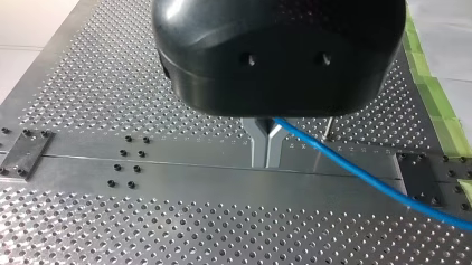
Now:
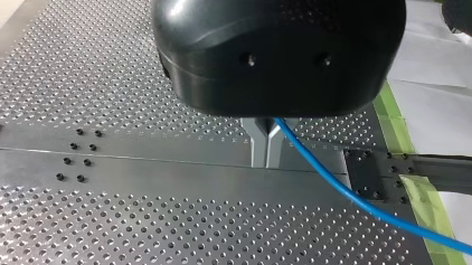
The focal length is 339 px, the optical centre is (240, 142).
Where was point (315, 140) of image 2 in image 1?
[365, 143]
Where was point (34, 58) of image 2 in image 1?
[81, 67]
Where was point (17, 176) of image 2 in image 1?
[71, 182]
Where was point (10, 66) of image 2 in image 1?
[60, 76]
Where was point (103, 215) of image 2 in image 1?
[154, 221]
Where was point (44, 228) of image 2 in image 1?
[98, 234]
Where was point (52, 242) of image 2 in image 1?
[106, 248]
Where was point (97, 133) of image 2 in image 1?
[145, 140]
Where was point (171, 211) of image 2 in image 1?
[220, 218]
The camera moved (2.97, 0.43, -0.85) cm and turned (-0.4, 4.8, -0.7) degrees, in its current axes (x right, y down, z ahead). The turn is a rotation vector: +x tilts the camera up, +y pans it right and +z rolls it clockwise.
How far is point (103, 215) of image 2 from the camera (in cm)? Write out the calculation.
Same point in image 1: (154, 221)
Lens distortion: small
Without the rotation = (154, 221) rotated by (0.4, -4.8, 0.7) degrees = (122, 219)
Disparity in x = 122 - 103 = 19 px
Pixels from centre = 122 - 240 = -118 px
Depth = (focal length * move right - pixels from centre * move ahead) / disparity = (339 * 2.97 - (-118) * (-0.85)) / 19 = (1006.83 - 100.3) / 19 = 906.53 / 19 = 47.7 cm
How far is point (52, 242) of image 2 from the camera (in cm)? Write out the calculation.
Same point in image 1: (106, 248)
Lens distortion: small
Without the rotation = (106, 248) rotated by (0.4, -4.8, 0.7) degrees = (71, 248)
Disparity in x = 71 - 52 = 19 px
Pixels from centre = 71 - 240 = -169 px
Depth = (focal length * move right - pixels from centre * move ahead) / disparity = (339 * 2.97 - (-169) * (-0.85)) / 19 = (1006.83 - 143.65) / 19 = 863.18 / 19 = 45.4 cm
